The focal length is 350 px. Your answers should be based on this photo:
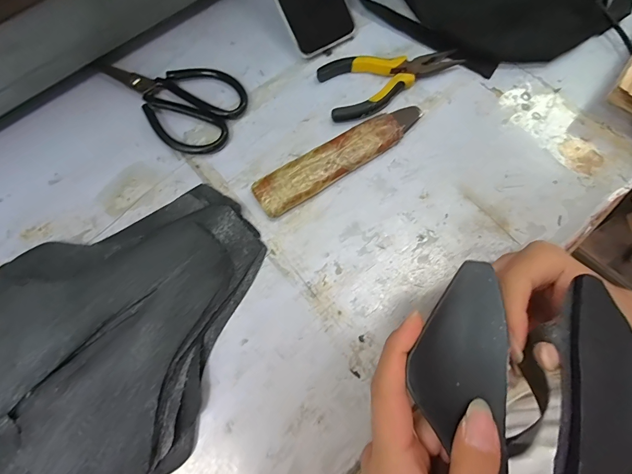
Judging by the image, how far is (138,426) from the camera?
27.8 centimetres

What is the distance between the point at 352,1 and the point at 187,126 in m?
0.25

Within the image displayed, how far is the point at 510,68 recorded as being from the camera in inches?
14.76

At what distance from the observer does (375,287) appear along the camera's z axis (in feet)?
1.05

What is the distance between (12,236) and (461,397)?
40.9 centimetres

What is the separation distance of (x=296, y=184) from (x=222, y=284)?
11.4cm

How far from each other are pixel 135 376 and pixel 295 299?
5.56 inches

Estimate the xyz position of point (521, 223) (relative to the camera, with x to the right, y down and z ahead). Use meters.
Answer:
(0.201, -0.014, 0.332)

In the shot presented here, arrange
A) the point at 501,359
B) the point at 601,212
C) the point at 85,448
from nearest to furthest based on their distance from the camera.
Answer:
the point at 501,359, the point at 85,448, the point at 601,212

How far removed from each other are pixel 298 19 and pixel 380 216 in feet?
0.76

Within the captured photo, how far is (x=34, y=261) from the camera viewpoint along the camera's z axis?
1.047 feet

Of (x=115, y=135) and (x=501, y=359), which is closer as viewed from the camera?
(x=501, y=359)

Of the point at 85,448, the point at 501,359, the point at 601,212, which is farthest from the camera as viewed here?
the point at 601,212

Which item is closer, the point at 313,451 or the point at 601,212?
the point at 313,451

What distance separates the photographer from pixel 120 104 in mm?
367

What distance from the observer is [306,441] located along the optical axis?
286 mm

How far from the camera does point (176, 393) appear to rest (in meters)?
0.29

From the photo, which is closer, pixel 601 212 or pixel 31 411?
pixel 31 411

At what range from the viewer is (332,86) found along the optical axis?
37.5 cm

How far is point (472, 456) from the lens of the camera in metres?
0.18

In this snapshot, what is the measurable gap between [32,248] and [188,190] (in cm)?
15.0

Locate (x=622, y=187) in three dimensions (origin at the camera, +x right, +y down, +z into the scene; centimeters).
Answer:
(30.7, -5.0, 33.6)

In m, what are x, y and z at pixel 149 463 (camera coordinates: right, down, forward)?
(-0.126, 0.172, 0.276)
